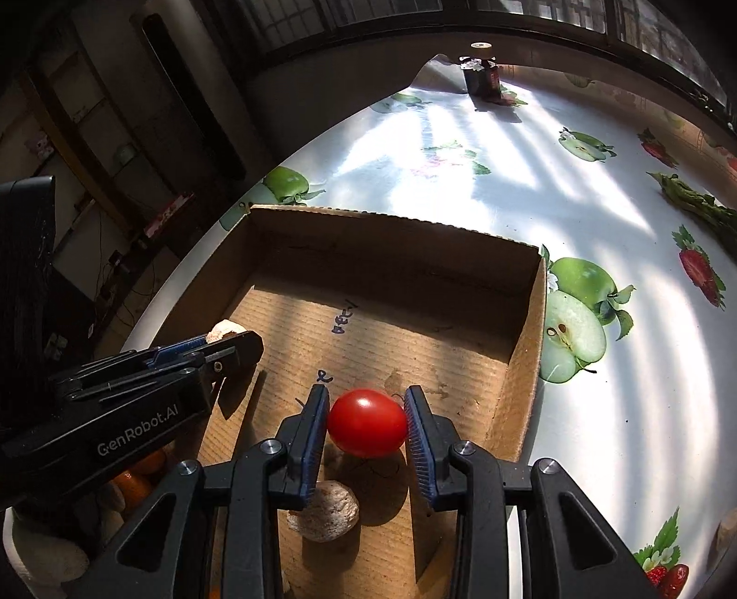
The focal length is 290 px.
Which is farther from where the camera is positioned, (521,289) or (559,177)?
(559,177)

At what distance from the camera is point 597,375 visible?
0.110 m

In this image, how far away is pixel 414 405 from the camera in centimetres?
9.8

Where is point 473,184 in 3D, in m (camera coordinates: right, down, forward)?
(0.087, -0.097, 0.213)

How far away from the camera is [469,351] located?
0.444ft

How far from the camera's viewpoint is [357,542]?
3.70 inches

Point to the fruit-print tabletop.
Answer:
(623,221)

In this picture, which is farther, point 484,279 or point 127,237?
point 127,237

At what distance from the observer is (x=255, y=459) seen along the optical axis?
0.212 feet

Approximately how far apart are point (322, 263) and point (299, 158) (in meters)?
0.151

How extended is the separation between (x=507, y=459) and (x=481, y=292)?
92mm

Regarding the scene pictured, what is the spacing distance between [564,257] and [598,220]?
0.208ft

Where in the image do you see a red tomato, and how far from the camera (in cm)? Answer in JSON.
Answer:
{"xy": [367, 423], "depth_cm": 9.5}

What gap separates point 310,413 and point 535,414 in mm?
103

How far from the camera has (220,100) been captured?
3.801 feet

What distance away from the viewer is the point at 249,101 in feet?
4.514

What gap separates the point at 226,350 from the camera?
13.5 cm

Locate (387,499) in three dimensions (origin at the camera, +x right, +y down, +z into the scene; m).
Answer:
(0.009, 0.089, 0.104)
